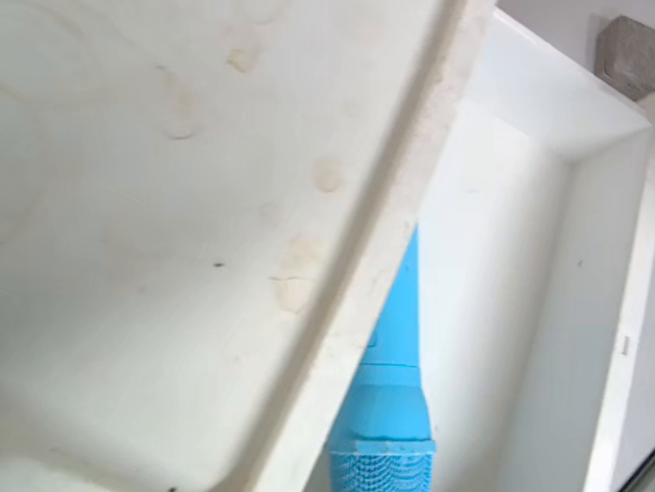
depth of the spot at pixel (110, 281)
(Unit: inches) 8.0 inches.
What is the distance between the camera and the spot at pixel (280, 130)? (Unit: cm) 22.5 centimetres.
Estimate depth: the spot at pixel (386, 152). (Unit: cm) 23.3 centimetres.
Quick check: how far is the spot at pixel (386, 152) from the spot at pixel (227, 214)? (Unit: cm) 6.7 centimetres.
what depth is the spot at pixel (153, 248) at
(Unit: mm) 207 millimetres.
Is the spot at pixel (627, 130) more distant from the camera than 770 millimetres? No.
